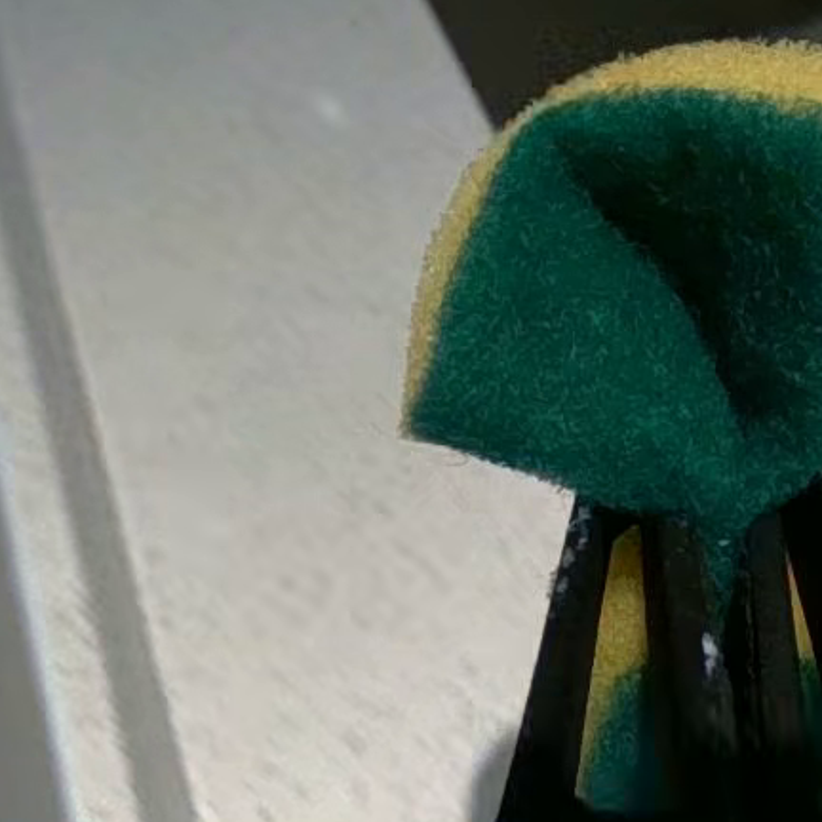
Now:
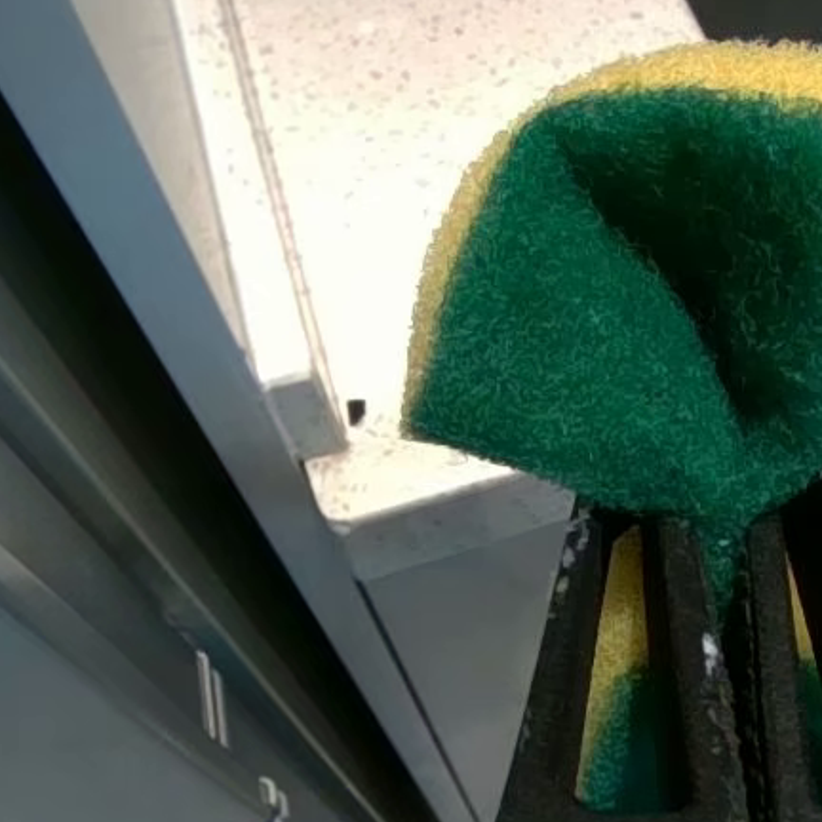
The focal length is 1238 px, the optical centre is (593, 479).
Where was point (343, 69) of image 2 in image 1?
[246, 592]
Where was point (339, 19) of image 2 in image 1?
[238, 517]
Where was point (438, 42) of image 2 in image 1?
[360, 541]
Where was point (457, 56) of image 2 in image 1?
[384, 559]
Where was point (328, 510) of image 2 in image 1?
out of view
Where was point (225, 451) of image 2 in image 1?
out of view
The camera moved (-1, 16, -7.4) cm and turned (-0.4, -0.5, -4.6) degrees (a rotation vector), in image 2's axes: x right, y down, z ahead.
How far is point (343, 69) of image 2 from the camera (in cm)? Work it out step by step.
Same point in image 1: (246, 592)
Lens distortion: small
Without the rotation = (246, 592) rotated by (0.4, 0.5, 4.6) degrees = (250, 555)
Parallax in y = 555 - 69 = 486 px
Pixels from centre = 555 - 479 = 76 px
Depth = (focal length × move down - pixels from centre × move ahead) / parallax = (1238 × 16 - 76 × (-7.4)) / 486 = (19808 - (-562.4)) / 486 = 20370.4 / 486 = 41.9 cm
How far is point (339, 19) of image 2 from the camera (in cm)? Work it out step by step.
Same point in image 1: (238, 517)
Lens distortion: small
Without the rotation = (238, 517) rotated by (0.4, 0.5, 4.6) degrees = (248, 480)
Parallax in y = 480 - 19 = 461 px
Pixels from centre = 480 - 479 = 1 px
Depth = (focal length × move down - pixels from centre × move ahead) / parallax = (1238 × 16 - 1 × (-7.4)) / 461 = (19808 - (-7.4)) / 461 = 19815.4 / 461 = 43.0 cm
